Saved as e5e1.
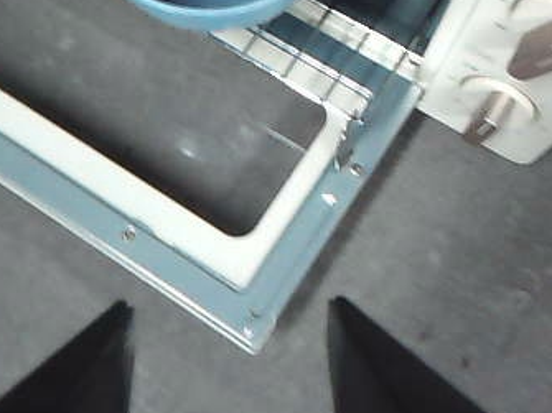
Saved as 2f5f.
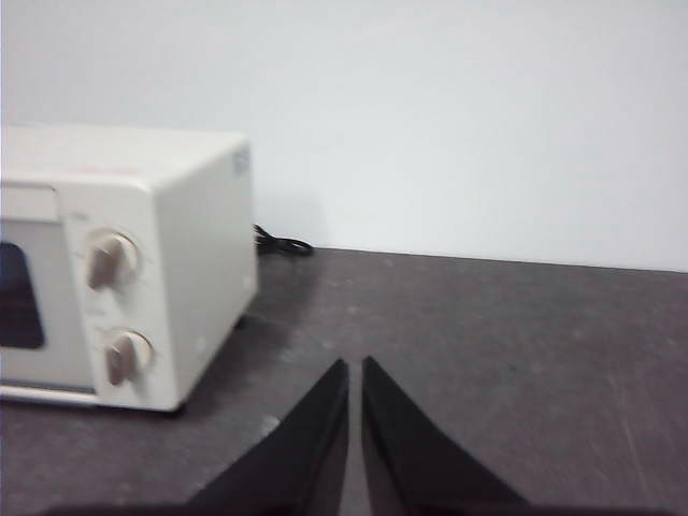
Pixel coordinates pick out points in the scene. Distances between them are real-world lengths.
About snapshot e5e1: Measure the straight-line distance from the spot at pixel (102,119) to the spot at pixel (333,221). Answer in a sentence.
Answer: The vector from the spot at pixel (102,119) to the spot at pixel (333,221) has a length of 15.0 cm.
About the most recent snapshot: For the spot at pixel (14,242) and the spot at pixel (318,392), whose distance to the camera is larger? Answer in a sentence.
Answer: Between the spot at pixel (14,242) and the spot at pixel (318,392), the more distant from the lens is the spot at pixel (14,242).
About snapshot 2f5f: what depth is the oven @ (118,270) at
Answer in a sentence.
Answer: Looking through the camera, the oven @ (118,270) is about 32.1 cm away.
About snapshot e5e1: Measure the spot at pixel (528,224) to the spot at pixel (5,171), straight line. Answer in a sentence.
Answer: The spot at pixel (528,224) and the spot at pixel (5,171) are 28.0 cm apart.
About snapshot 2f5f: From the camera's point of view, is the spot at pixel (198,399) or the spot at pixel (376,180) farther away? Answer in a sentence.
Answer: Measured from the camera, the farther of the spot at pixel (376,180) and the spot at pixel (198,399) is the spot at pixel (376,180).
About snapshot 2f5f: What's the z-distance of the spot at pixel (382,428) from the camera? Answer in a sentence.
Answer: The spot at pixel (382,428) has a depth from the camera of 8.6 cm.
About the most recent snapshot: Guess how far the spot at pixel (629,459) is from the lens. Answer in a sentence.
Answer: The image puts the spot at pixel (629,459) at a depth of 37.2 cm.
